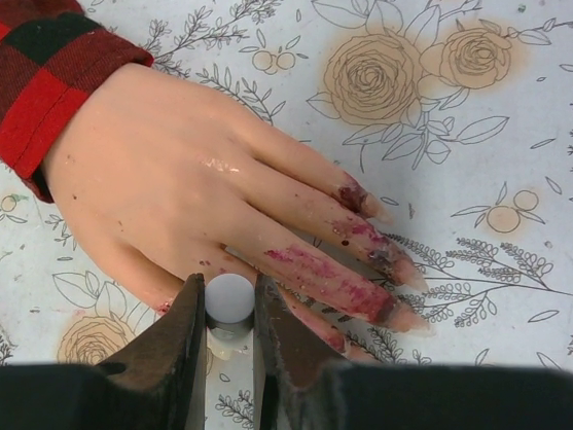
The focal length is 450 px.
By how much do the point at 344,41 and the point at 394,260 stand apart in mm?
98

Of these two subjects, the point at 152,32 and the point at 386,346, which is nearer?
the point at 386,346

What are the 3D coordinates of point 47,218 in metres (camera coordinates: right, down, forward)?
(-0.115, 0.002, 0.201)

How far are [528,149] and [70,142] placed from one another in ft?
0.579

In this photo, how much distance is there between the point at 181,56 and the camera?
8.14 inches

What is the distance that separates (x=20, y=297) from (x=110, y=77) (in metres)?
0.115

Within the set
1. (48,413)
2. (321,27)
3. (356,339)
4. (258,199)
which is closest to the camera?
(48,413)

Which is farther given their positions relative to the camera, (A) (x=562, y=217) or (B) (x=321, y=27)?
(B) (x=321, y=27)

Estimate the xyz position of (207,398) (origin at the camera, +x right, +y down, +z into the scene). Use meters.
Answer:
(-0.034, 0.078, 0.183)

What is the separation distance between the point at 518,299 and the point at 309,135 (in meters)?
0.104

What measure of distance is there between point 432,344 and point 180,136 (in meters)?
0.125

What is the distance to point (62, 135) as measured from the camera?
159 mm

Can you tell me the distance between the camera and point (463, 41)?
0.641 ft

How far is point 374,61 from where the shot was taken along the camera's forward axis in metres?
0.198

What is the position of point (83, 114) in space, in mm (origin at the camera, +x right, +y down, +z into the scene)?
(-75, -37, 158)

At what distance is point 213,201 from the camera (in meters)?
0.157

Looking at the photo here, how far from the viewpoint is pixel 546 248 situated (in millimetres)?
180

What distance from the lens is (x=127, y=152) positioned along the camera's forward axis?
0.157 m

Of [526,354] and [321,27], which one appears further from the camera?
[321,27]

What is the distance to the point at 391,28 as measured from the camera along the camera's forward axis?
0.199 metres

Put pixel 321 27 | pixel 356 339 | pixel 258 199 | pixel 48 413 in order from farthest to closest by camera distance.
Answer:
pixel 321 27, pixel 356 339, pixel 258 199, pixel 48 413

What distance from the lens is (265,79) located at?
201 mm
